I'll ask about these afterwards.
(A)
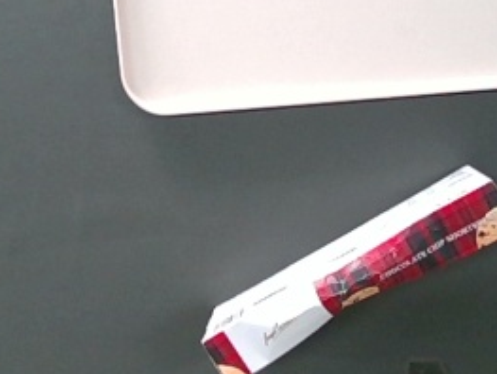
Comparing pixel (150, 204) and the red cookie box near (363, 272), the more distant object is pixel (150, 204).
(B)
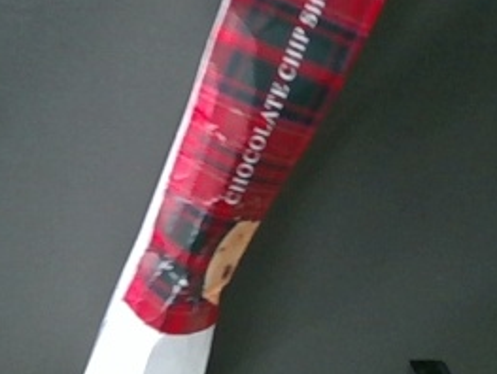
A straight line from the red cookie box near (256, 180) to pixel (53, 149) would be 11.3 centimetres long.
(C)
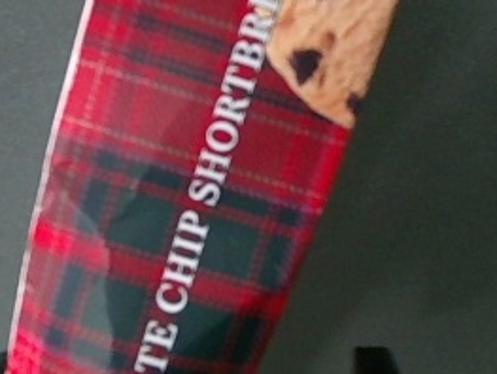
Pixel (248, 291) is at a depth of 9.8 centimetres.
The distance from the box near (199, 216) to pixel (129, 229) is 0.9 centimetres.
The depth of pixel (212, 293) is 9.7 centimetres.
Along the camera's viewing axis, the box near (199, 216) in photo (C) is 9.4 centimetres out.
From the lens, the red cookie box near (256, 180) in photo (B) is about 20.0 centimetres away.
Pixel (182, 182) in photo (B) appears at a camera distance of 20.1 centimetres.
